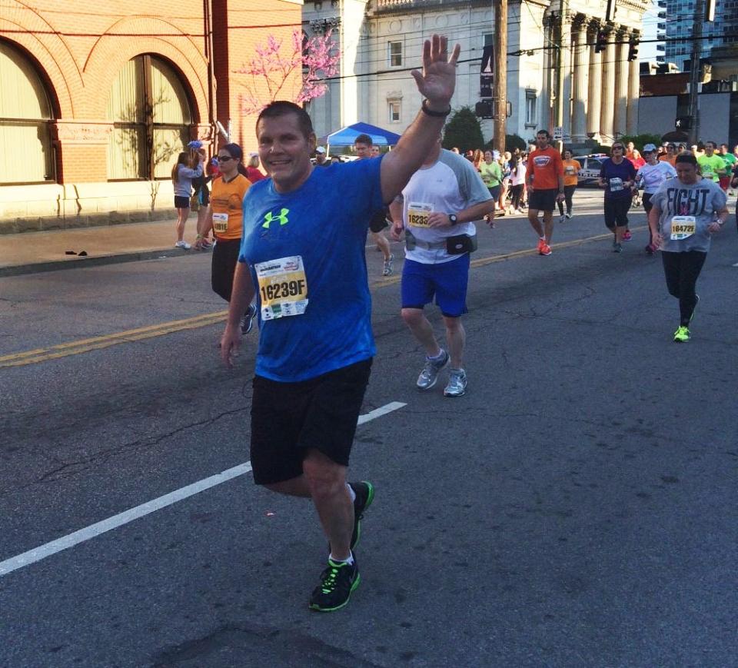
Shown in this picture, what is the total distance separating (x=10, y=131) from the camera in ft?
67.1

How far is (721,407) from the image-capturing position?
655 cm

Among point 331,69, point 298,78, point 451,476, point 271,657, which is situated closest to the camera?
point 271,657

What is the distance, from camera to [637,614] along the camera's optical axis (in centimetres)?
356

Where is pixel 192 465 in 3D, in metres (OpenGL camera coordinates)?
(-0.98, -0.73, -5.25)

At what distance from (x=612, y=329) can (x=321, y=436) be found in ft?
21.3

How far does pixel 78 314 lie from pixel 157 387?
3.82 meters

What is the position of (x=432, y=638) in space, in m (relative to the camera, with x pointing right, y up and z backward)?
(0.23, -1.08, -3.37)

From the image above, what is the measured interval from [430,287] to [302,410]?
11.2 ft

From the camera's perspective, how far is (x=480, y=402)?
6637 millimetres

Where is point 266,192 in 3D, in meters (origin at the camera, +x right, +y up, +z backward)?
(-0.40, 0.55, -3.66)

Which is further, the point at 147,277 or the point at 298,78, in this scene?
the point at 298,78

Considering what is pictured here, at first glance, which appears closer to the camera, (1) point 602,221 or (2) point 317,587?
(2) point 317,587

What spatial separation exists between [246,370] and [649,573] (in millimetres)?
4374

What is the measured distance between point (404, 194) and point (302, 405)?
3.69 m

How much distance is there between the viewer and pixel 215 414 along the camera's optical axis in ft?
20.6

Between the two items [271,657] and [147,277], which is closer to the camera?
[271,657]

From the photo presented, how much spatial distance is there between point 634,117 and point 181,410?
77836 millimetres

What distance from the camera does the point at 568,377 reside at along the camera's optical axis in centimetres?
738

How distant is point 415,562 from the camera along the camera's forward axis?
158 inches

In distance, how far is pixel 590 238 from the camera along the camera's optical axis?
742 inches

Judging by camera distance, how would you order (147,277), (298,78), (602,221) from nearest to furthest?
(147,277), (602,221), (298,78)

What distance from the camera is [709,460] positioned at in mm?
5406
